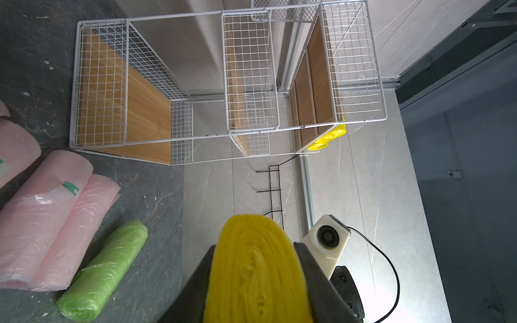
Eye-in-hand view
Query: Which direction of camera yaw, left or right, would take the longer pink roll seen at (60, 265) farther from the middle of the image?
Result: right
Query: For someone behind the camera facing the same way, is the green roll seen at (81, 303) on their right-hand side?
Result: no
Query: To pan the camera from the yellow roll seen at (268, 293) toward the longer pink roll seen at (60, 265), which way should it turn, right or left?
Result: left
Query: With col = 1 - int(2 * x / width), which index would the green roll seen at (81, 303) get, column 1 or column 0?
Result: column 1
